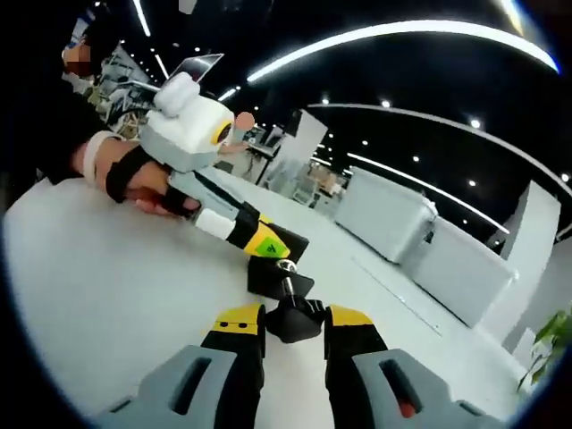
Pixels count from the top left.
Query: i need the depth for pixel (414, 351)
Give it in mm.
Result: Relative to the camera, pixel (414, 351) sits at a depth of 155 millimetres.
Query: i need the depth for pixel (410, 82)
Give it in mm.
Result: Relative to the camera, pixel (410, 82) sits at a depth of 1848 millimetres.
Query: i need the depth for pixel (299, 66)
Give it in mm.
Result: Relative to the camera, pixel (299, 66) sits at a depth of 2853 millimetres.
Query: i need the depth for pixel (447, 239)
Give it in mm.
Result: Relative to the camera, pixel (447, 239) sits at a depth of 479 millimetres.
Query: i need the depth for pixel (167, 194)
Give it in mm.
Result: Relative to the camera, pixel (167, 194) sits at a depth of 128 millimetres.
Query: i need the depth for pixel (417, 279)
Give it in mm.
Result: Relative to the camera, pixel (417, 279) sits at a depth of 545 millimetres.
